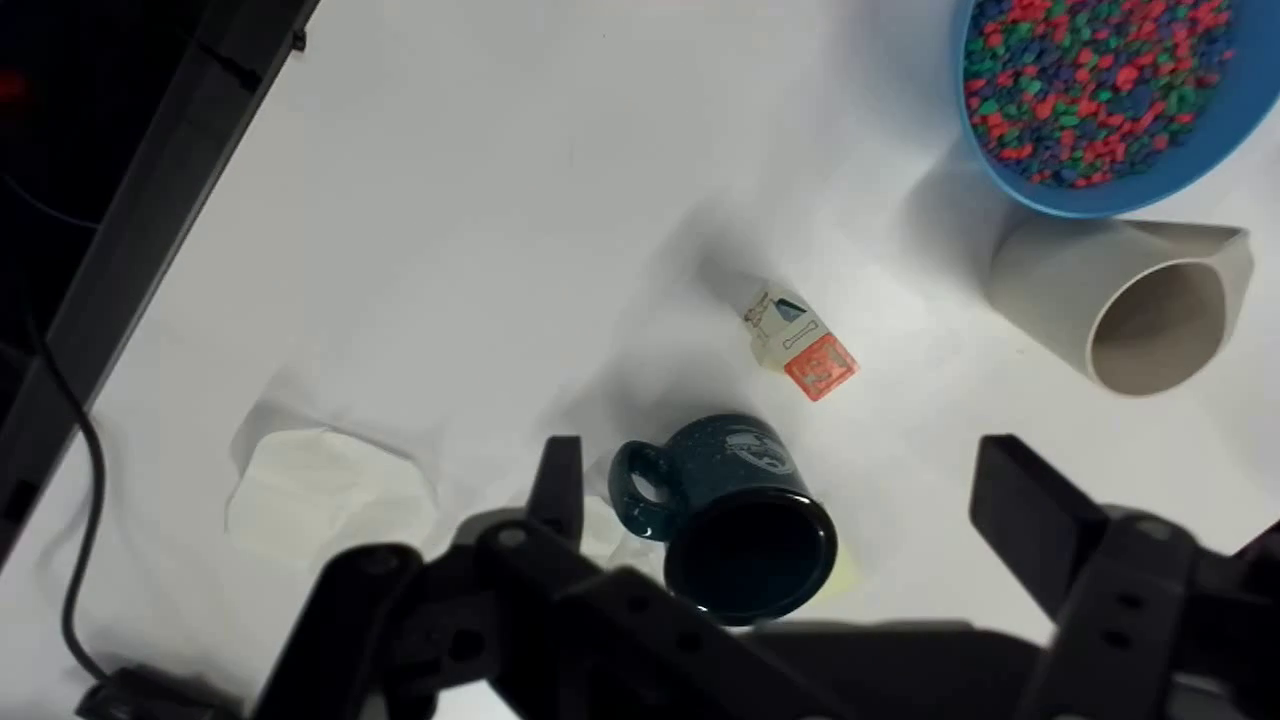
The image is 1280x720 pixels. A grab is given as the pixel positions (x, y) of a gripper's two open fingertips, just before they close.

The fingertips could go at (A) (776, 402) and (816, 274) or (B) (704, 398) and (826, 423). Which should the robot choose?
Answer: A

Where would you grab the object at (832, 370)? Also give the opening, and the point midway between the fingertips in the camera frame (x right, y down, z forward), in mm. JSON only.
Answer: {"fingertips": [[734, 359], [869, 328]], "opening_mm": 75, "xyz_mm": [84, -11, 396]}

